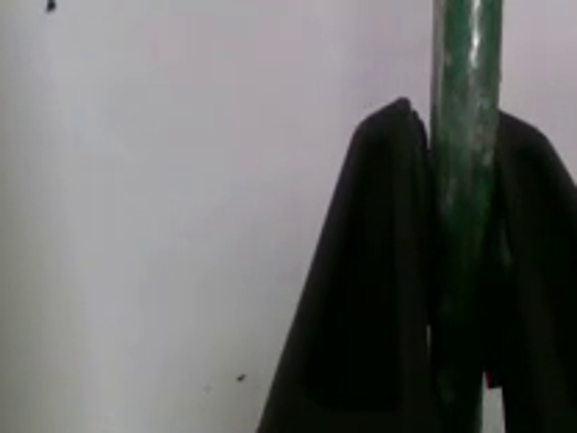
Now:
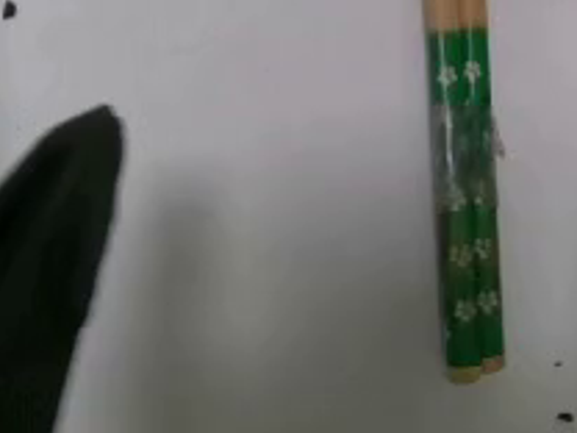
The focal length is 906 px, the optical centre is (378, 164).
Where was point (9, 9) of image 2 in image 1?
[51, 5]
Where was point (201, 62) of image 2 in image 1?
[195, 47]
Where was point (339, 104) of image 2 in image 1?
[301, 78]
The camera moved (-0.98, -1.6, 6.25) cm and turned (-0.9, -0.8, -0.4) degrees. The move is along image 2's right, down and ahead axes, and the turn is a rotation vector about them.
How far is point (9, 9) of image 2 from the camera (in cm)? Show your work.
Same point in image 1: (51, 5)
Lens distortion: small
Without the rotation = (51, 5) rotated by (0.9, 0.8, 0.4) degrees = (65, -11)
Shift in x = 65 − 9 = 56 px
Pixels from centre = 65 − 378 = -313 px
Depth = (focal length × move right − pixels from centre × move ahead) / shift = (906 × (-0.98) − (-313) × 6.25) / 56 = (-887.88 − (-1956.25)) / 56 = 1068.37 / 56 = 19.1 cm
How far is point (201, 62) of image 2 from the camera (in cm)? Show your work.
Same point in image 1: (195, 47)
Lens distortion: small
Without the rotation = (195, 47) rotated by (0.9, 0.8, 0.4) degrees = (209, 32)
Shift in y = 32 − 62 = -30 px
Pixels from centre = 32 − 164 = -132 px
Depth = (focal length × move down − pixels from centre × move ahead) / shift = (906 × (-1.6) − (-132) × 6.25) / (-30) = (-1449.6 − (-825)) / (-30) = -624.6 / (-30) = 20.8 cm
